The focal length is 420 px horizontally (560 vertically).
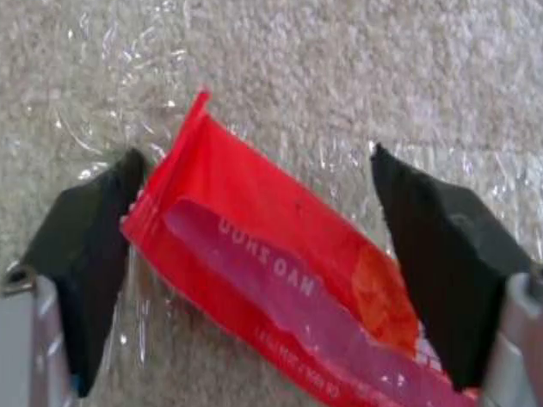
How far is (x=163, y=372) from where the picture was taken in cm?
11.6

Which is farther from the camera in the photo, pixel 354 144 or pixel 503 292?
pixel 354 144

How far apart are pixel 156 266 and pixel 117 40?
5.9cm

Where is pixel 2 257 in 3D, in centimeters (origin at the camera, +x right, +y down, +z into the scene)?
(-7.6, 1.2, 11.1)

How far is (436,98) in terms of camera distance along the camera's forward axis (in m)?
0.153

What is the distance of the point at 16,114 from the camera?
4.67 inches

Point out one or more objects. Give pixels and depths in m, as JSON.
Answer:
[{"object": "red wrapper", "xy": [279, 279], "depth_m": 0.116}]

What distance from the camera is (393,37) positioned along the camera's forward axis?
6.05 inches

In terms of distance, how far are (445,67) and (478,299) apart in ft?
0.282

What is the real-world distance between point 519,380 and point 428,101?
0.277ft

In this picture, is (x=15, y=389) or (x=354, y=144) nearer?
(x=15, y=389)

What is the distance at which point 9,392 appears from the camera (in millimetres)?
57

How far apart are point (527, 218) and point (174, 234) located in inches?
4.68

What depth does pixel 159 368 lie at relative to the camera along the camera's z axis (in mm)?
116

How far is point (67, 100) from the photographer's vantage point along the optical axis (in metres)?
0.123

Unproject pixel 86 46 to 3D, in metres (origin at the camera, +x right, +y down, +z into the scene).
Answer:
(-0.059, -0.038, 0.127)

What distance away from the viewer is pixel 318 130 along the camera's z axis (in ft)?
0.460

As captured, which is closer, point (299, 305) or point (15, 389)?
point (15, 389)
